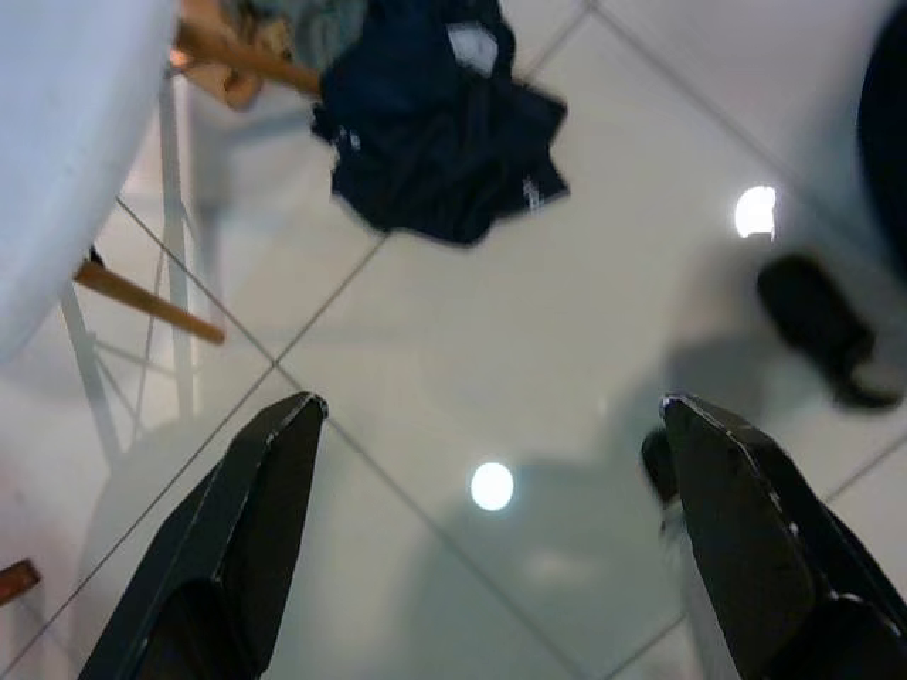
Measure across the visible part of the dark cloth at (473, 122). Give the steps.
Actual size ~ 28.6 cm
Edge pixels: (315, 122), (560, 122)
Size in pixels = 560 - 315 = 245 px
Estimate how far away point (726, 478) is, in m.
0.088
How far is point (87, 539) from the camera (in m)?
0.821
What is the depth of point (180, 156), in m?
0.792
